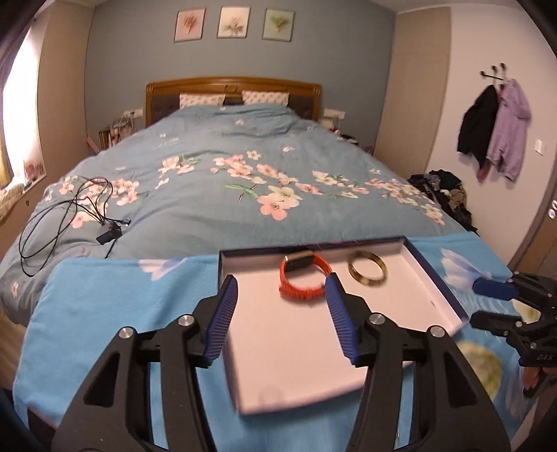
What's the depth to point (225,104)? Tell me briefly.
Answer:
Somewhere near 5.7 feet.
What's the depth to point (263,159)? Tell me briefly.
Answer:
Somewhere near 2.7 feet.
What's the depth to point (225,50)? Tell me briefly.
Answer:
Somewhere near 5.1 feet.
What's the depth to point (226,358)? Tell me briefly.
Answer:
Somewhere near 0.6 feet.
